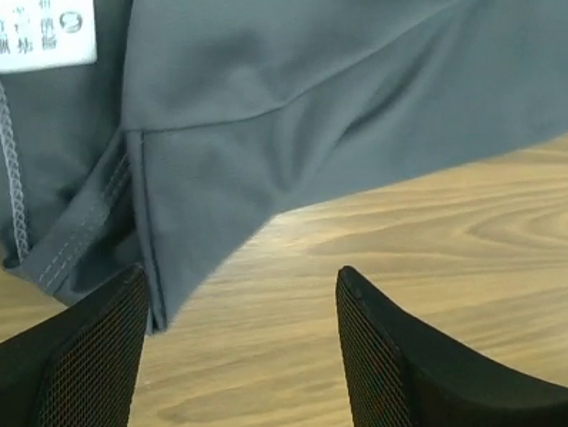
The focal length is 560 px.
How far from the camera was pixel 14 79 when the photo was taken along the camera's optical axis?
161 millimetres

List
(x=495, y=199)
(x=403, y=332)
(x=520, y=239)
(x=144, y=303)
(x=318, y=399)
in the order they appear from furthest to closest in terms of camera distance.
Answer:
(x=520, y=239)
(x=495, y=199)
(x=318, y=399)
(x=144, y=303)
(x=403, y=332)

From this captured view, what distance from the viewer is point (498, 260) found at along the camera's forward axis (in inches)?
12.39

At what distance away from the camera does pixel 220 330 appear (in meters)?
0.230

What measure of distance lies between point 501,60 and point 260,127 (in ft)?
0.442

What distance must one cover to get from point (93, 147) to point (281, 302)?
10.6 cm

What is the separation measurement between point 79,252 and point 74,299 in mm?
15

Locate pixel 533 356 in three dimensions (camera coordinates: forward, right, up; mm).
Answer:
(363, 159, -91)

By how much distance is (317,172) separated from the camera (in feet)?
0.732

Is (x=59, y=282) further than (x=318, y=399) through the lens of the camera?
No

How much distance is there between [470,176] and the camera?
28.2 centimetres

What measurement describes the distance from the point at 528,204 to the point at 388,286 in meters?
0.102

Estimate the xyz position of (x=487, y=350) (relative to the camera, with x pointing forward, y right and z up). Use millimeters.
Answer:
(335, 120, -81)

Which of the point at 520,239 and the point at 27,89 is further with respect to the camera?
the point at 520,239

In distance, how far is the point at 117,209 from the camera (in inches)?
7.17

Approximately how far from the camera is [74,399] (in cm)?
9.2

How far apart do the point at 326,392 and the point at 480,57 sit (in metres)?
0.173

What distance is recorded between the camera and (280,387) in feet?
0.843

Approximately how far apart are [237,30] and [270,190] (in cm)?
5.8

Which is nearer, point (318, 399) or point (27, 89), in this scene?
point (27, 89)

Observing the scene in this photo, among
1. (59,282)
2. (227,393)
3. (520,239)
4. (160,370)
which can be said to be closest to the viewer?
(59,282)

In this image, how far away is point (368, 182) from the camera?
0.794 feet

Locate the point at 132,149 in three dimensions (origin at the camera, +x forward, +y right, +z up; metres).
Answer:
(0.173, -0.048, 0.020)
